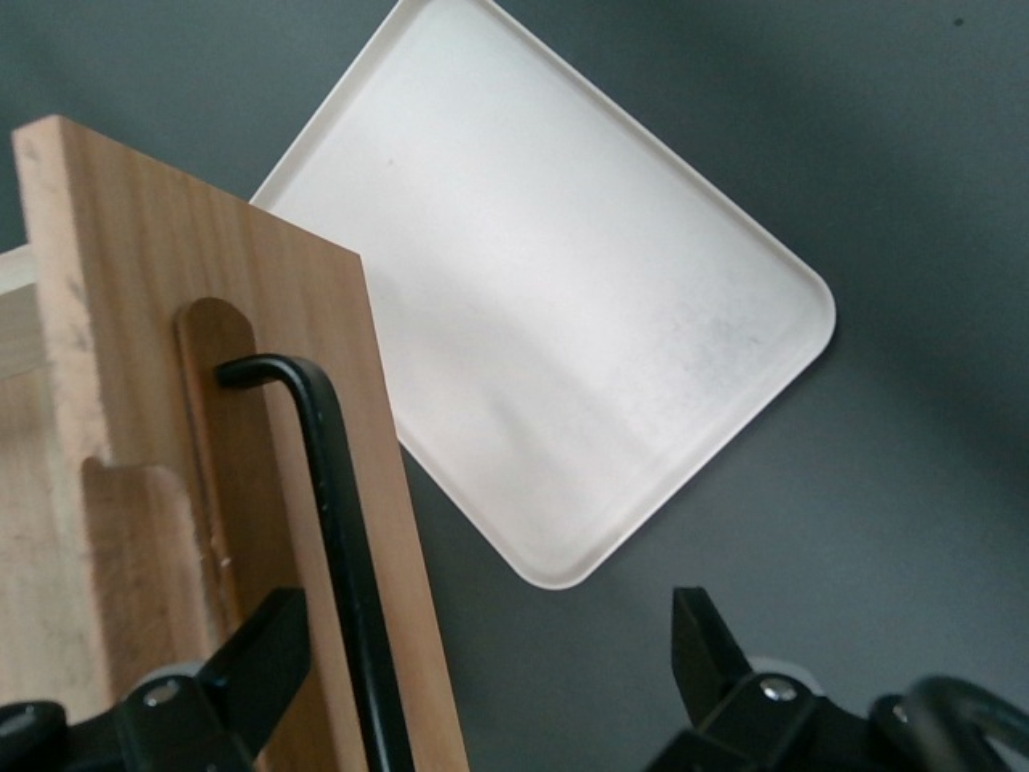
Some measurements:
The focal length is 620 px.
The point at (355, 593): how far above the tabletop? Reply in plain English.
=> Relative to the tabletop, the height of the point at (355, 593) is 28.8 cm.
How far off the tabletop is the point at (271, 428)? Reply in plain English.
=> Relative to the tabletop, the height of the point at (271, 428) is 26.5 cm.
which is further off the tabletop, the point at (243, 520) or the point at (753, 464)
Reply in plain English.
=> The one that's higher is the point at (243, 520).
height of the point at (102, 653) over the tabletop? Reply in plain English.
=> Measured up from the tabletop, the point at (102, 653) is at 32.3 cm.
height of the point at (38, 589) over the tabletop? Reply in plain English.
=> Measured up from the tabletop, the point at (38, 589) is at 21.4 cm.
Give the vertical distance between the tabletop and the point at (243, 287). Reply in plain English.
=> Relative to the tabletop, the height of the point at (243, 287) is 25.8 cm.
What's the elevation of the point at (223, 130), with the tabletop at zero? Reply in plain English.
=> The point at (223, 130) is 0.0 cm above the tabletop.
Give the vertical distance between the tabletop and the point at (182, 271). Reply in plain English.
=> Measured up from the tabletop, the point at (182, 271) is at 28.2 cm.
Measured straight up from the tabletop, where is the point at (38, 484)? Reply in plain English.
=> Measured up from the tabletop, the point at (38, 484) is at 21.0 cm.
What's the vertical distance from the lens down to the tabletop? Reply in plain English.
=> The lens's height over the tabletop is 41.6 cm.
